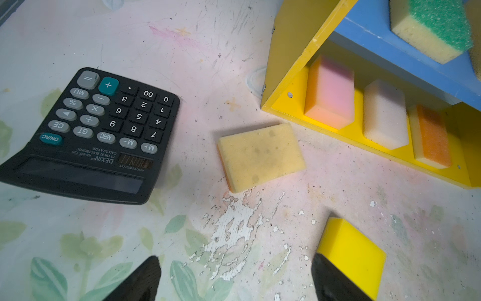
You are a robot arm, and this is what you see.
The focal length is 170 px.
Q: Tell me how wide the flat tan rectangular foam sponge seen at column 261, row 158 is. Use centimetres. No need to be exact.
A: 7 centimetres
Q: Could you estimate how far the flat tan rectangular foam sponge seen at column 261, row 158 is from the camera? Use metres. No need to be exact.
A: 0.23 metres
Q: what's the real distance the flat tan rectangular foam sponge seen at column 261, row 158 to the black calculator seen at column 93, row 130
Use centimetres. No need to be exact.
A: 20 centimetres
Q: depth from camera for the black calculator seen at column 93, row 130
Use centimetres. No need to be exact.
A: 18 centimetres
